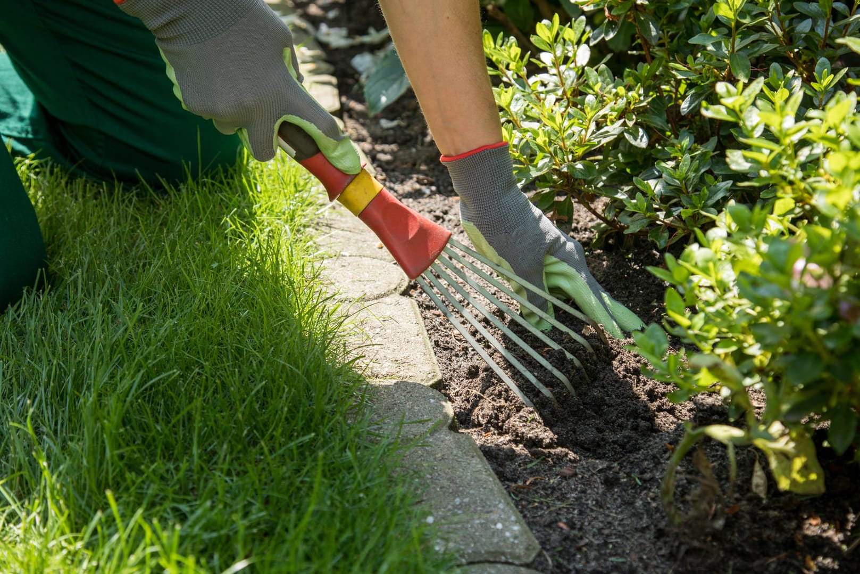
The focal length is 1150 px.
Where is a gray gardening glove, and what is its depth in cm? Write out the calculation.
Pixel: (528, 241)
Edge pixels: (444, 156), (619, 337)
Size in pixels = sqrt((619 - 444)**2 + (337 - 156)**2) = 252 px
Real size ~ 23.0 cm
Distance = focal length * real size / size in pixels = 1150 * 23.0 / 252 = 105.0 cm
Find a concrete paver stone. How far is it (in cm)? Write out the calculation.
Pixel: (395, 342)
Edge pixels: (368, 303), (428, 385)
Size in pixels = sqrt((428 - 368)**2 + (385 - 303)**2) = 102 px
Real size ~ 9.4 cm
Distance = focal length * real size / size in pixels = 1150 * 9.4 / 102 = 106.0 cm
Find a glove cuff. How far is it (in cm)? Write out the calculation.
Pixel: (487, 188)
Edge pixels: (469, 152), (507, 231)
Size in pixels = sqrt((507 - 469)**2 + (231 - 152)**2) = 88 px
Real size ~ 8.0 cm
Distance = focal length * real size / size in pixels = 1150 * 8.0 / 88 = 104.5 cm
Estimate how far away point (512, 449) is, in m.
0.959
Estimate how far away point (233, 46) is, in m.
0.979
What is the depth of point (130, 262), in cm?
111.7
